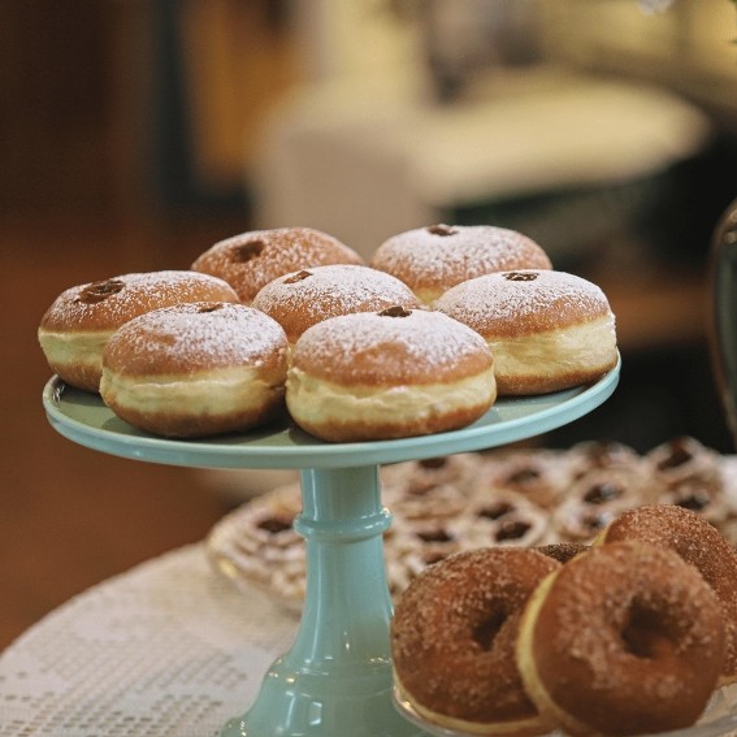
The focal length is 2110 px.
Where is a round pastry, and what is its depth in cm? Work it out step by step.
Location: (389, 376)
Edge pixels: (287, 384), (490, 368)
Size in the image = √((490 - 287)² + (384 - 368)²) = 204 px
Physical size ≈ 8.7 cm
Depth = focal length · physical size / size in the image = 2110 · 8.7 / 204 = 90.0 cm
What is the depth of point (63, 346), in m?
0.987
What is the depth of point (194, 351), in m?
0.920
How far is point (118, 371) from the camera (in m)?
0.928
